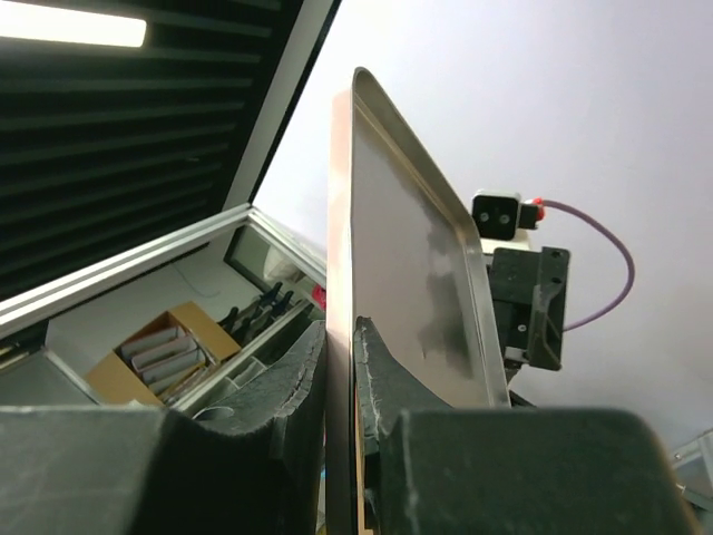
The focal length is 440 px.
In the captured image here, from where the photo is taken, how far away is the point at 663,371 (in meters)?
0.71

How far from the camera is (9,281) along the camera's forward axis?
2.13 metres

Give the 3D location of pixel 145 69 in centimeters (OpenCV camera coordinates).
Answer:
(-94.4, -89.0, 192.8)

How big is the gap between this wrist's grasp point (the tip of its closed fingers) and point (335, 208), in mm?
40

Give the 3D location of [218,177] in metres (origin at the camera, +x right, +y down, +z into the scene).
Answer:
(-0.934, -0.622, 2.938)

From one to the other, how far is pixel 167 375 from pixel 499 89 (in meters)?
1.91

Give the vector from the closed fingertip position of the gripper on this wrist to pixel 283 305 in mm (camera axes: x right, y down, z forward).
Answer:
(-451, 194, 2529)

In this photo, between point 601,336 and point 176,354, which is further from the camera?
point 176,354

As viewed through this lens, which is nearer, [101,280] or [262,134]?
[101,280]

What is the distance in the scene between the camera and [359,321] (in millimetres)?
137

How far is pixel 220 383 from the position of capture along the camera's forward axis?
2036 mm

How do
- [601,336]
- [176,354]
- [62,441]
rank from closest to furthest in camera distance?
[62,441], [601,336], [176,354]

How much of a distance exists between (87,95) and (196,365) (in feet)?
4.16

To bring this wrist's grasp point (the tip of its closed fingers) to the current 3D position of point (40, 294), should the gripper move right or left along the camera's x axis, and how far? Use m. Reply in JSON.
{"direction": "left", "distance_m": 0.421}

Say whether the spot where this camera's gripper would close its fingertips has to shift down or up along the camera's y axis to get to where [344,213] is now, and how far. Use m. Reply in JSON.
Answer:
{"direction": "up", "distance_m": 0.038}

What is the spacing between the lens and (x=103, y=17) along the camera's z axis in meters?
1.47

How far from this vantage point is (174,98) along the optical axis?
7.134 ft

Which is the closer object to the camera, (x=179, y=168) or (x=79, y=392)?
(x=79, y=392)

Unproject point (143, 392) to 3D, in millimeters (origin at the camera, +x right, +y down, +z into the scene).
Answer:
(-950, 538, 1926)

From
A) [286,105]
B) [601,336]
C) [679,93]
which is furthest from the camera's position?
[286,105]

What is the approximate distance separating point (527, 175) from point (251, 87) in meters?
2.27

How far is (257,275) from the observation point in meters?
3.02

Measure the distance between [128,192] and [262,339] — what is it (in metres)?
1.07

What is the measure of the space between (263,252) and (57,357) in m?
1.28

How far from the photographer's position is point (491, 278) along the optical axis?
372 mm

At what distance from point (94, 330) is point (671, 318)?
255.5 cm

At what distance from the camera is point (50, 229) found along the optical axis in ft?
6.84
